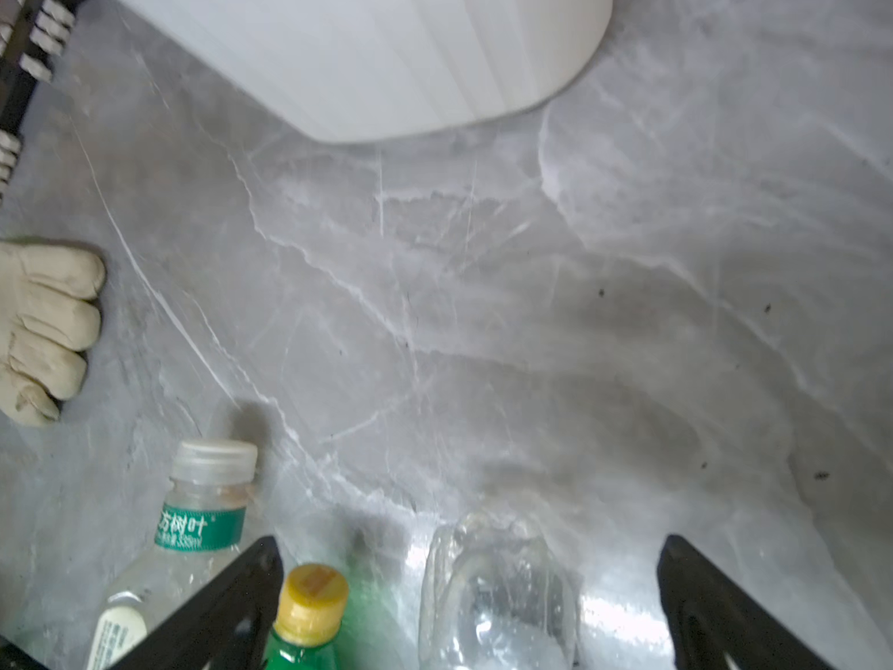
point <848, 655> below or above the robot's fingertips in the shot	Below.
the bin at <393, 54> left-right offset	3.0 cm left.
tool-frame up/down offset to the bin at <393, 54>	11.3 cm up.
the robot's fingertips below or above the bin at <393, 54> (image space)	Below.
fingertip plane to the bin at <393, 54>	12.0 cm.
